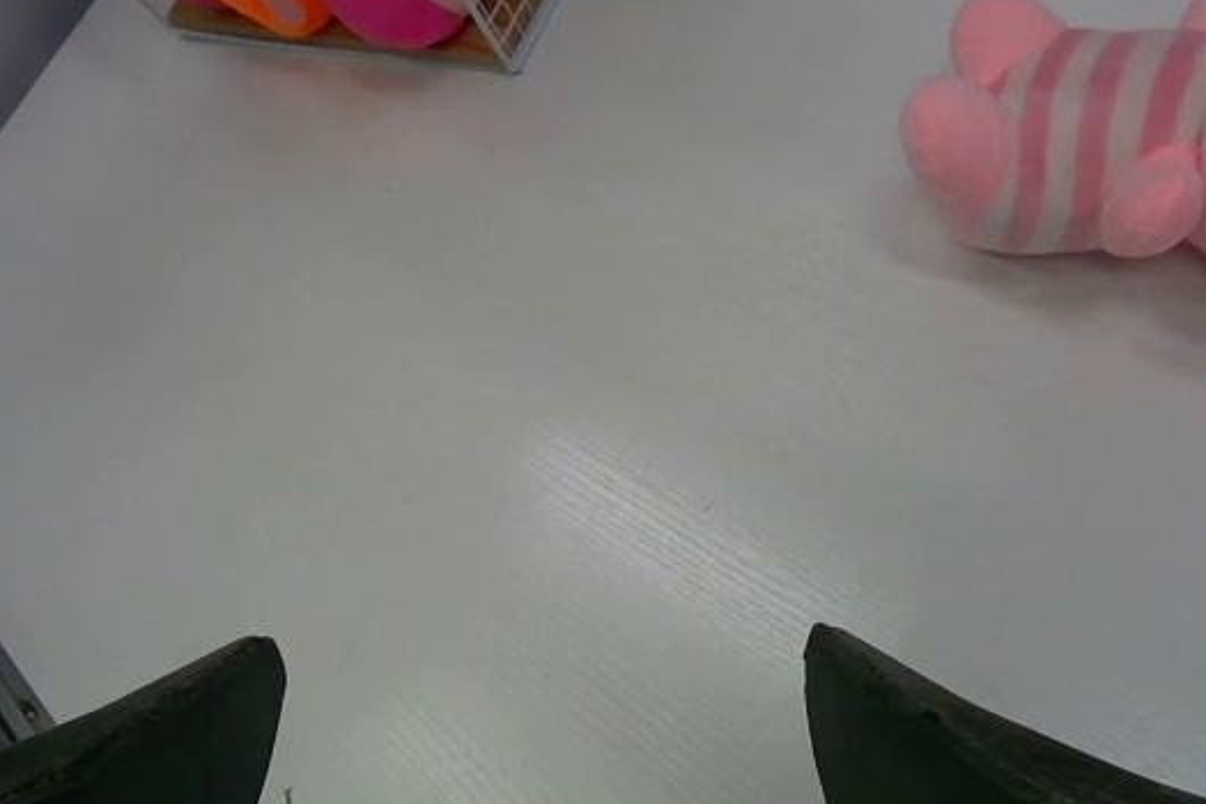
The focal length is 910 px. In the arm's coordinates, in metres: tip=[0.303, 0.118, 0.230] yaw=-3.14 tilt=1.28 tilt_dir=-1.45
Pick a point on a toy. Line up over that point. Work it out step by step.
Toy: pixel (412, 12)
Where the gripper would land: (777, 786)
Error right in the picture ≈ -0.132 m
Error up in the picture ≈ 0.374 m
Picture right, in the arm's axes = (cos(yaw), sin(yaw)) = (cos(-3.14), sin(-3.14)) = (-1.000, -0.002)
Picture up, in the arm's axes = (-sin(yaw), cos(yaw)) = (0.002, -1.000)
Move = error right · picture right + error up · picture up = -0.132 · (-1.000, -0.002) + 0.374 · (0.002, -1.000) = (0.133, -0.374) m
Target = tip + move = (0.303, 0.118) + (0.133, -0.374) = (0.436, -0.256) m
Distance to move = √(0.133² + (-0.374)²) = 0.397 m
Lined up before moving (within 0.02 m)? 0.397 ≥ 0.02, so no
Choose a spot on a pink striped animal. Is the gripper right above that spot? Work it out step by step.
Pink striped animal: pixel (1126, 143)
Where the gripper would land: (777, 786)
Error right in the picture ≈ 0.140 m
Error up in the picture ≈ 0.181 m
Picture right, in the arm's axes = (cos(yaw), sin(yaw)) = (cos(-3.14), sin(-3.14)) = (-1.000, -0.002)
Picture up, in the arm's axes = (-sin(yaw), cos(yaw)) = (0.002, -1.000)
Move = error right · picture right + error up · picture up = 0.140 · (-1.000, -0.002) + 0.181 · (0.002, -1.000) = (-0.140, -0.181) m
Target = tip + move = (0.303, 0.118) + (-0.140, -0.181) = (0.163, -0.063) m
Distance to move = √((-0.140)² + (-0.181)²) = 0.229 m
Lined up (within 0.02 m)? 0.229 ≥ 0.02, so no
